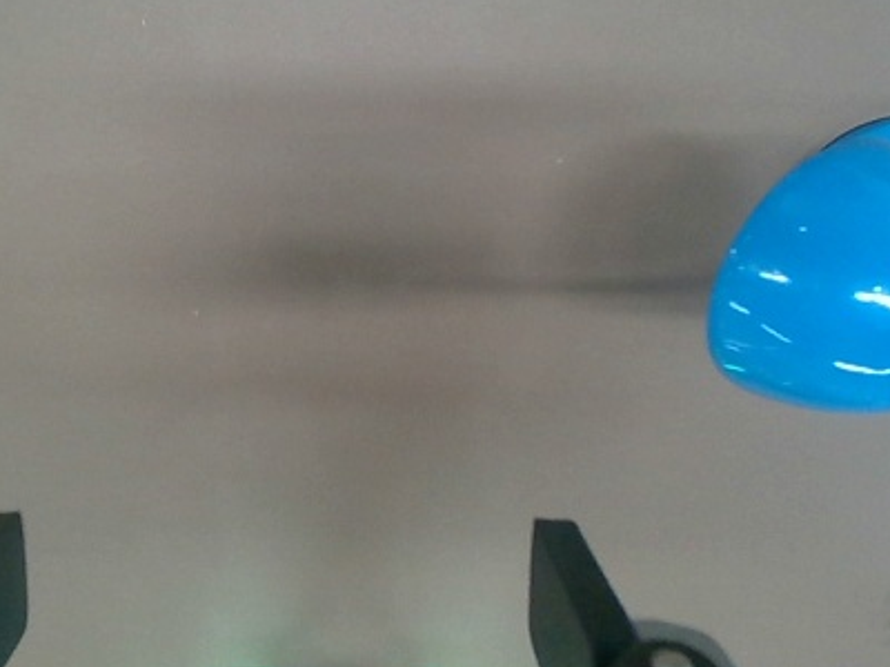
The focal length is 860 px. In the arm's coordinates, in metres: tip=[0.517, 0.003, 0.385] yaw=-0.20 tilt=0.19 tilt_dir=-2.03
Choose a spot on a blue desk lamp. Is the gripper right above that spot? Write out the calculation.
Blue desk lamp: pixel (871, 281)
Going straight down, the gripper lands at: (349, 140)
Gap right in the picture: about 0.191 m
Gap up in the picture: about -0.003 m
Picture right, in the arm's axes = (cos(yaw), sin(yaw)) = (cos(-0.20), sin(-0.20)) = (0.980, -0.199)
Picture up, in the arm's axes = (-sin(yaw), cos(yaw)) = (0.199, 0.980)
Move = gap right * picture right + gap up * picture up = 0.191 * (0.980, -0.199) + (-0.003) * (0.199, 0.980) = (0.187, -0.041) m
Goal = tip + move = (0.517, 0.003) + (0.187, -0.041) = (0.704, -0.038) m
Distance to move = sqrt(0.187^2 + (-0.041)^2) = 0.191 m
Lined up (within 0.02 m)? 0.191 >= 0.02, so no
